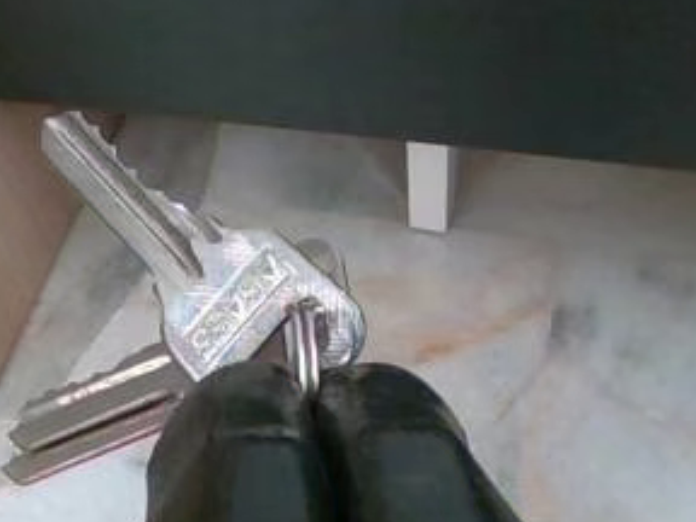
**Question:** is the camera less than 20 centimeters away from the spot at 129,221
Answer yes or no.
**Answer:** yes

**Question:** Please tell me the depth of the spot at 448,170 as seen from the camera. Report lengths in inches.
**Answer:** approx. 35.5 inches

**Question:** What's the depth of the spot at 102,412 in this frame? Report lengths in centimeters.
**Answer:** approx. 11.2 centimeters

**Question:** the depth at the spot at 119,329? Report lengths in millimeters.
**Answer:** approx. 937 millimeters

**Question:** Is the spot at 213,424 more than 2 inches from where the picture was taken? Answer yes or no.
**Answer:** yes

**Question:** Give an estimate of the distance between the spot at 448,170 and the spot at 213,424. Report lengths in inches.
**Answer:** approx. 33.0 inches

